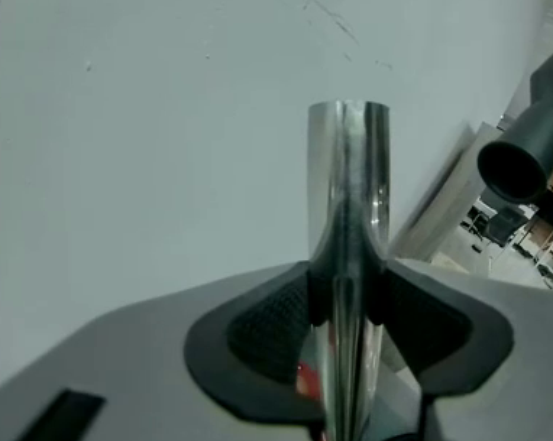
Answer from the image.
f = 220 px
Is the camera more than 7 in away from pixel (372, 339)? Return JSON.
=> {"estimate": false}
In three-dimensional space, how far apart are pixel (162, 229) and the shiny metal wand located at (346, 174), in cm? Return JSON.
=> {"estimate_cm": 23.1}
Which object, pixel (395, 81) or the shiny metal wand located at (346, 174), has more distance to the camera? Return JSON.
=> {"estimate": "pixel (395, 81)"}
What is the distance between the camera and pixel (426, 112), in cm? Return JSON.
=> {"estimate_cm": 34.7}
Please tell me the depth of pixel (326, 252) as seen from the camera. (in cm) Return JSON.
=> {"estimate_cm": 9.8}
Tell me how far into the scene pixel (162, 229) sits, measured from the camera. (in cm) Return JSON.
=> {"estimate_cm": 25.3}
